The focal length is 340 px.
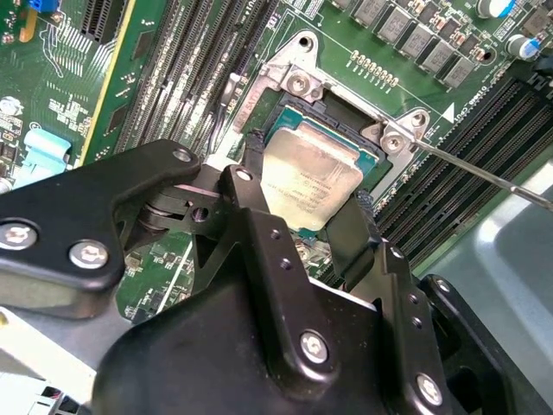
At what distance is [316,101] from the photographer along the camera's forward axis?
0.136 metres

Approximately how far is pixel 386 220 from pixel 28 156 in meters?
0.167

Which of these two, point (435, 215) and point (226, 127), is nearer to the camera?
point (226, 127)

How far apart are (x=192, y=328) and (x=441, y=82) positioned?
0.128m

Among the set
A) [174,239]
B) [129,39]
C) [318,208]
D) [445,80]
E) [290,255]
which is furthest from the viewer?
[174,239]

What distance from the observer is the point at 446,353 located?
100 mm

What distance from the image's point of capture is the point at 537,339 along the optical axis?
126 millimetres

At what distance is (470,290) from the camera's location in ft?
0.522

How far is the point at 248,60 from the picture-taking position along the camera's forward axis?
13.0 cm

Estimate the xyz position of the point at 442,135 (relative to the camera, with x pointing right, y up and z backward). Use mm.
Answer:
(72, 30, -145)

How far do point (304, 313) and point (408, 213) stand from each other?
11.5cm

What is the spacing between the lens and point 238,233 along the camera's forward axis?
0.089 meters

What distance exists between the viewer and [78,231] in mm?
65

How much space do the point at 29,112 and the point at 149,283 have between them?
105mm

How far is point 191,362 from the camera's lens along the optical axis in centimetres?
5.6

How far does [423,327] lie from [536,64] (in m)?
0.104

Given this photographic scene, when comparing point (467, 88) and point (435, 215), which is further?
point (435, 215)

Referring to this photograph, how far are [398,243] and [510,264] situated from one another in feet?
0.158

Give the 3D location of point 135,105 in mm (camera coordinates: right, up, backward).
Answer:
(-56, 40, -137)

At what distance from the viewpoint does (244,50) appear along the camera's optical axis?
0.128 m

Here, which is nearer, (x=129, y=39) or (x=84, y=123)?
(x=129, y=39)

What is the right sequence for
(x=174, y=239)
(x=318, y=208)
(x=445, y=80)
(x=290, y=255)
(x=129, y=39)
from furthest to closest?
(x=174, y=239) → (x=318, y=208) → (x=445, y=80) → (x=129, y=39) → (x=290, y=255)

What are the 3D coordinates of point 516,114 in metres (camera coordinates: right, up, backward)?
(0.098, 0.037, -0.137)
